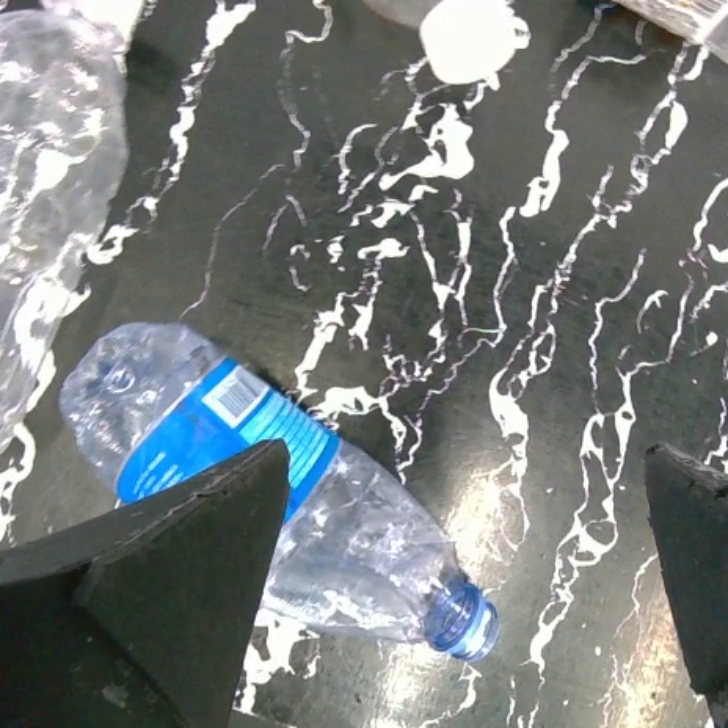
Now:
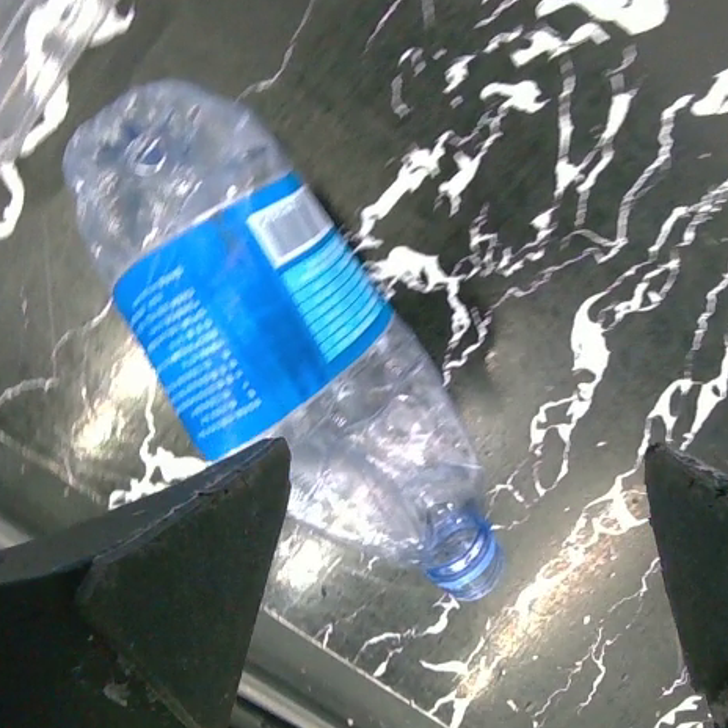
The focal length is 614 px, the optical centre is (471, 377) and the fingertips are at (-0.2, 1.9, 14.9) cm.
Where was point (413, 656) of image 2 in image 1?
out of view
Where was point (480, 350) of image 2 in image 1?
[422, 446]
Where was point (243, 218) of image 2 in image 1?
[200, 400]
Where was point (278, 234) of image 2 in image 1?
[229, 403]
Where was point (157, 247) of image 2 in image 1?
[142, 442]
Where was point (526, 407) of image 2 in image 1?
[475, 480]
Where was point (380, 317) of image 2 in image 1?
[329, 444]
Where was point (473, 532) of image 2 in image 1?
[465, 599]
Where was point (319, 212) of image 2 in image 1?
[257, 379]
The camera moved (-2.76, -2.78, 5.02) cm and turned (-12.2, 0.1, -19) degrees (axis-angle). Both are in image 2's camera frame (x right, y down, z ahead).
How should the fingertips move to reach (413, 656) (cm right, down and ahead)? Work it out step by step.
Same point in image 1: out of view, so can't triangulate
Depth by eye ~ 27.4 cm
Right of the camera = (x - centre x) * depth / focal length = (413 - 471) * 27.4 / 614 = -2.6 cm
Down from the camera = (y - centre y) * depth / focal length = (656 - 377) * 27.4 / 614 = 12.5 cm
Offset = (right, down, depth) - fingertips = (-2.6, 12.5, 27.4) - (-0.2, 1.9, 14.9) = (-2.4, 10.6, 12.5) cm
Between the fingers? no
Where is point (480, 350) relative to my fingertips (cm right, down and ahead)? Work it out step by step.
Same point in image 1: (422, 446)
Lens distortion: small
With the camera's turn undone = (422, 446) rotated by (12.2, -0.1, 19) degrees = (423, 297)
Parallax in x = 423 - 480 = -57 px
Pixels from centre = 423 - 471 = -48 px
Depth = (focal length * move right - pixels from centre * move ahead) / parallax = (614 * (-2.76) - (-48) * 5.02) / (-57) = (-1694.64 - (-240.96)) / (-57) = -1453.68 / (-57) = 25.5 cm
Right of the camera = (x - centre x) * depth / focal length = (480 - 471) * 25.5 / 614 = 0.4 cm
Down from the camera = (y - centre y) * depth / focal length = (350 - 377) * 25.5 / 614 = -1.1 cm
Offset = (right, down, depth) - fingertips = (0.4, -1.1, 25.5) - (-0.2, 1.9, 14.9) = (0.6, -3.0, 10.6) cm
Between the fingers? no
